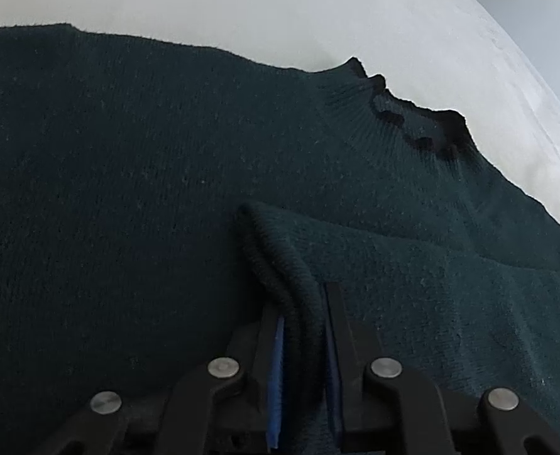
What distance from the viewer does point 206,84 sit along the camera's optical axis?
14.9 cm

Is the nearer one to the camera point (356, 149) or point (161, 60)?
point (161, 60)

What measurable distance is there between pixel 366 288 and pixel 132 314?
77 mm

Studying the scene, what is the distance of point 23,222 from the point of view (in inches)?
3.55

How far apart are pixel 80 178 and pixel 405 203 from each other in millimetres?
140

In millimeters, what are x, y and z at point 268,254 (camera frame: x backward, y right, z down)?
(-118, -4, 8)

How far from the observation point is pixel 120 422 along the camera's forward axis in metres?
0.064

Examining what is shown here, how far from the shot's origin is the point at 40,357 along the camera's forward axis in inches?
3.13

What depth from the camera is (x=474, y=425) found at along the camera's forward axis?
6.3 centimetres

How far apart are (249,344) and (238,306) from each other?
22 millimetres

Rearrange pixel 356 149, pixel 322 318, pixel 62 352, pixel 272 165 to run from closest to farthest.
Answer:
pixel 62 352
pixel 322 318
pixel 272 165
pixel 356 149

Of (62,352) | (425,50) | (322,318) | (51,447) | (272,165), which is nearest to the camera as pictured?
(51,447)

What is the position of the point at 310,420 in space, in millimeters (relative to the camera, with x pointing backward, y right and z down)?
(-102, 8, 56)

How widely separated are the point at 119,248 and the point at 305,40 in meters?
0.193

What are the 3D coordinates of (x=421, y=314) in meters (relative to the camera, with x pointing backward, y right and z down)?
(-0.136, 0.052, 0.033)

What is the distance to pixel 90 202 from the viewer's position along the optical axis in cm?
10.4

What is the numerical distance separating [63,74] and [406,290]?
14.8 centimetres

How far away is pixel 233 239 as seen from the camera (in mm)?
122

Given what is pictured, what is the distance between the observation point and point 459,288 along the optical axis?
159 millimetres

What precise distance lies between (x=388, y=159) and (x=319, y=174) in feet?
0.167

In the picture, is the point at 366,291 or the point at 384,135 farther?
the point at 384,135

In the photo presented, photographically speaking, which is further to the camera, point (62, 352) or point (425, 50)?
point (425, 50)

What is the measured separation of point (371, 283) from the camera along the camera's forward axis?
0.436ft
